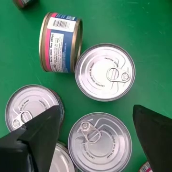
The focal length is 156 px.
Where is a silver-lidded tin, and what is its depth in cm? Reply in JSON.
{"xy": [99, 140], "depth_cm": 21.2}
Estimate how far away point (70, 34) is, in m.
0.189
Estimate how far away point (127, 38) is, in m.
0.260
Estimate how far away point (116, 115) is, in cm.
24.3
